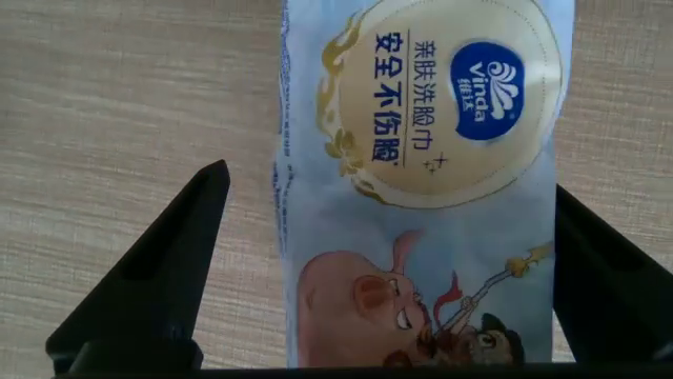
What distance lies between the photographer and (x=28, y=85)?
204 millimetres

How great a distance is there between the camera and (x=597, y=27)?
0.543 feet

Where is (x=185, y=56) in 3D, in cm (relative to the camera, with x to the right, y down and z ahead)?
(-8.5, -7.7, 19.6)

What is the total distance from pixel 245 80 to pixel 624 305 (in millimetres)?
185

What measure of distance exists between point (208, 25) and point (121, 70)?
5.8 centimetres

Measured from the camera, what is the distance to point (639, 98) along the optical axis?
16.3 cm

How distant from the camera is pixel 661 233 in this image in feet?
0.54

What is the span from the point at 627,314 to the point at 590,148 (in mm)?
127

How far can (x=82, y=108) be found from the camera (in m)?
0.20

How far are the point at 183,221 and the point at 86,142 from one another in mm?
157

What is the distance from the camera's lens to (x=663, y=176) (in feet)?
0.54

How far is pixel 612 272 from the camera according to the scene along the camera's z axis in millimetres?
75

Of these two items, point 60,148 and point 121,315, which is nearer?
point 121,315

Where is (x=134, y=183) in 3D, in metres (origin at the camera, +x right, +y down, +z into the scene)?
(-0.115, -0.004, 0.197)

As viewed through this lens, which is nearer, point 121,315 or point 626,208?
point 121,315

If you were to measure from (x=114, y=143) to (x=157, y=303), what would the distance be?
0.541ft

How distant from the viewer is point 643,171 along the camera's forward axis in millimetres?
164

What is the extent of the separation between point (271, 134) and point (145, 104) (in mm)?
77

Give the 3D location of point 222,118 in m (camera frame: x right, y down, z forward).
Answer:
(-0.063, -0.040, 0.193)

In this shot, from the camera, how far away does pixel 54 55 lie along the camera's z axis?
203 mm

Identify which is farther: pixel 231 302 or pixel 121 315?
pixel 231 302
